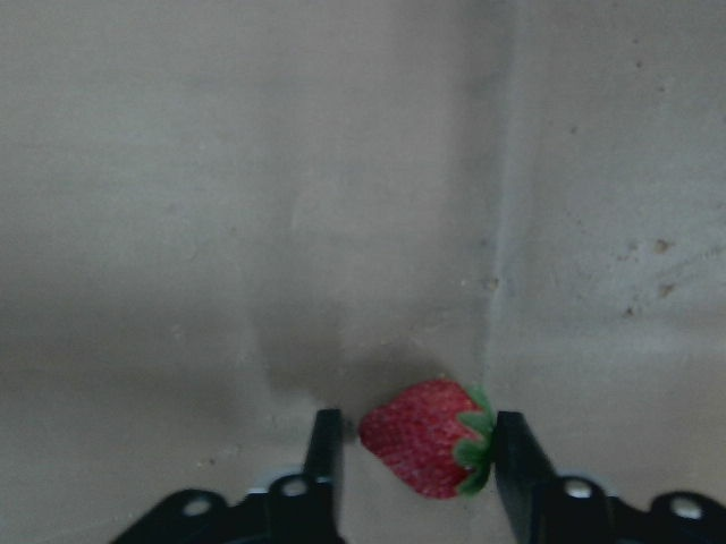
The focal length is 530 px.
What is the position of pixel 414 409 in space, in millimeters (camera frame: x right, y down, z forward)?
(12, 38, 147)

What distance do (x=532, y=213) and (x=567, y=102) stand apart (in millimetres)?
31

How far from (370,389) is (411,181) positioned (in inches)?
2.45

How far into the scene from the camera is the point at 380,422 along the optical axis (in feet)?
0.49

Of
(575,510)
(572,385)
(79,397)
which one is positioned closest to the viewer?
(575,510)

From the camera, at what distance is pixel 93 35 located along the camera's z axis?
12.3 centimetres

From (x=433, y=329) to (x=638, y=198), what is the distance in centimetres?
7.0

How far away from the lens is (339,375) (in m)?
0.15

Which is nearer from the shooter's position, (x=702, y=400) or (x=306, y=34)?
(x=306, y=34)

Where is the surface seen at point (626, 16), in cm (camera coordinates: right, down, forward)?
(6.6, -6.7, 13.8)

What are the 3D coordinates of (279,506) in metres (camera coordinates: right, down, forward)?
(-0.018, 0.045, 0.101)

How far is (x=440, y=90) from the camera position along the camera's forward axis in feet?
0.45

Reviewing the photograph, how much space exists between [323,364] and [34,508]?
0.309 ft

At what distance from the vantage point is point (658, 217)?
6.12 inches

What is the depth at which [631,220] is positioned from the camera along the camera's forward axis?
15.5cm

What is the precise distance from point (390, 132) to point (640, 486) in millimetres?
149

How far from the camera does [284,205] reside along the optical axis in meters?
0.14

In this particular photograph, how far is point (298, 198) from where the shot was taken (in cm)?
14.0

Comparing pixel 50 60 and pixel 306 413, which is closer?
pixel 50 60

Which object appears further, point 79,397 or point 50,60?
point 79,397

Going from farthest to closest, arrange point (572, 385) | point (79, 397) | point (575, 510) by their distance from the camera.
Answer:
point (572, 385) > point (79, 397) > point (575, 510)

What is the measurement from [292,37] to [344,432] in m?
0.11

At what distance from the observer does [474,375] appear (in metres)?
0.16
